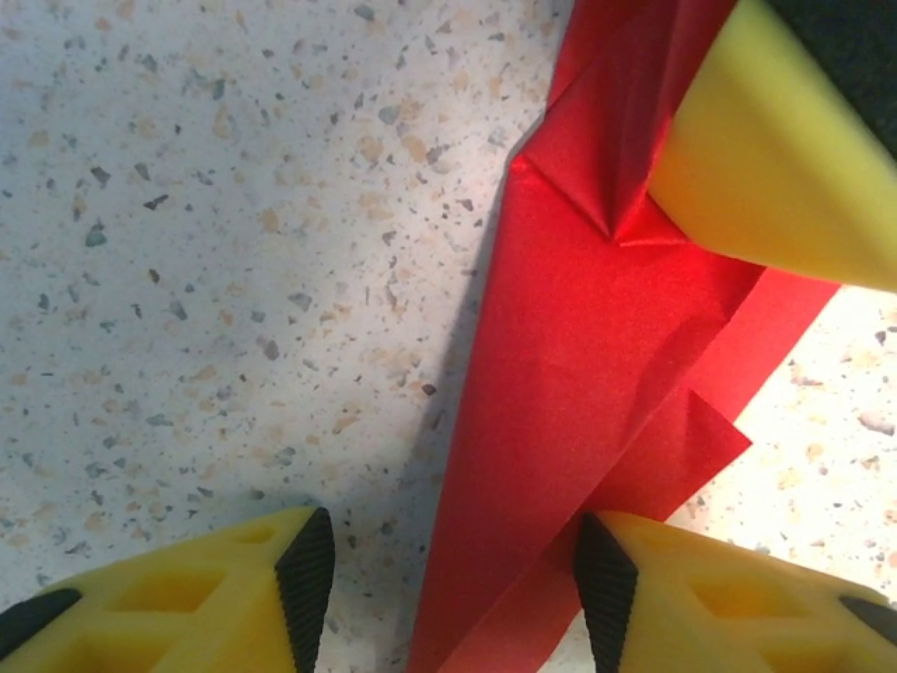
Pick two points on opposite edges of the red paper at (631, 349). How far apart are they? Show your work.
True size ≈ 4.7 cm
Edge pixels: (481, 317), (764, 377)
Apparent size = sqrt((764 - 481)^2 + (377 - 317)^2) = 289 px
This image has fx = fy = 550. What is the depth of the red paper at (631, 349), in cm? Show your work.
Distance from the camera = focal length * true size / apparent size = 550 * 4.7 / 289 = 8.9 cm
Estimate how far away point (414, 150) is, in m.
0.087
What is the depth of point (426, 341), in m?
0.090
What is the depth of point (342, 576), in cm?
9.5
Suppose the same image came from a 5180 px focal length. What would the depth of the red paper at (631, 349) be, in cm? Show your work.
Distance from the camera = focal length * true size / apparent size = 5180 * 4.7 / 289 = 84.2 cm
